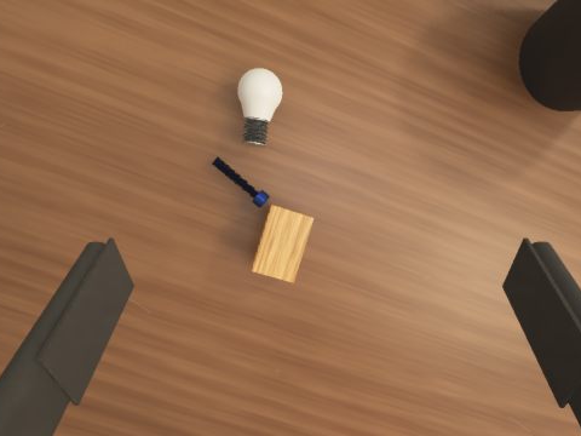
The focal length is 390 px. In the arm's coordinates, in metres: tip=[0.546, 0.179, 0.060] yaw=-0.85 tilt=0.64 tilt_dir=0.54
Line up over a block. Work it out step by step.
Block: pixel (282, 244)
Spot straight below the gripper: (290, 228)
Error right in the picture ≈ -0.004 m
Error up in the picture ≈ -0.008 m
Picture right, in the arm's axes = (cos(yaw), sin(yaw)) = (cos(-0.85), sin(-0.85)) = (0.660, -0.751)
Picture up, in the arm's axes = (-sin(yaw), cos(yaw)) = (0.751, 0.660)
Move = error right · picture right + error up · picture up = -0.004 · (0.660, -0.751) + (-0.008) · (0.751, 0.660) = (-0.009, -0.002) m
Goal = tip + move = (0.546, 0.179) + (-0.009, -0.002) = (0.537, 0.177) m
Length of the move = √((-0.009)² + (-0.002)²) = 0.009 m
Lined up before moving (within 0.02 m)? 0.009 < 0.02, so yes
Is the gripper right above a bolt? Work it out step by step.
Bolt: pixel (241, 182)
Spot straight below the gripper: (290, 228)
Error right in the picture ≈ -0.027 m
Error up in the picture ≈ 0.025 m
Picture right, in the arm's axes = (cos(yaw), sin(yaw)) = (cos(-0.85), sin(-0.85)) = (0.660, -0.751)
Picture up, in the arm's axes = (-sin(yaw), cos(yaw)) = (0.751, 0.660)
Move = error right · picture right + error up · picture up = -0.027 · (0.660, -0.751) + 0.025 · (0.751, 0.660) = (0.001, 0.037) m
Goal = tip + move = (0.546, 0.179) + (0.001, 0.037) = (0.547, 0.216) m
Length of the move = √(0.001² + 0.037²) = 0.037 m
Lined up (within 0.02 m)? 0.037 ≥ 0.02, so no
